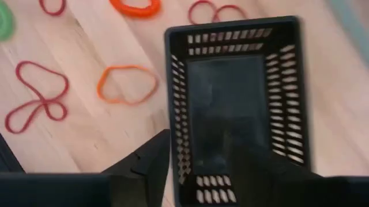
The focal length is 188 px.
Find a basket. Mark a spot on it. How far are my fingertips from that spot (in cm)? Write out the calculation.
Where the fingertips would meet: at (201, 136), depth ≈ 10.9 cm
Basket: at (236, 92), depth ≈ 20.6 cm
Ahead = object depth - fingertip depth = 20.6 - 10.9 = 9.7 cm
Right of the fingertips ≈ 4.8 cm
Down from the fingertips ≈ -3.2 cm
Straight-line distance = √(ahead² + right² + down²) = √(9.7² + 4.8² + (-3.2)²) = 11.3 cm
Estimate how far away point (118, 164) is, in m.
0.065
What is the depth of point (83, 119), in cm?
21.4
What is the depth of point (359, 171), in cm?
20.3
